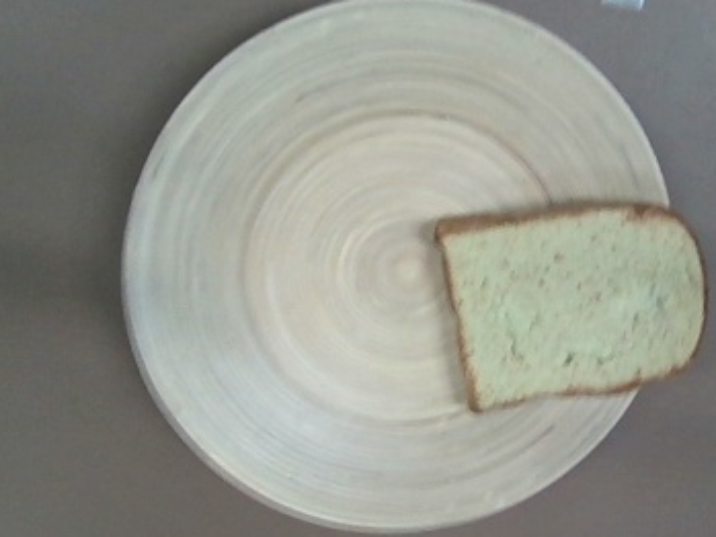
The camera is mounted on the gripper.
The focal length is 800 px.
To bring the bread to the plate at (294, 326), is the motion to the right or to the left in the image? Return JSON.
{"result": "left"}
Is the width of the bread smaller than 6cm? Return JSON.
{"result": false}
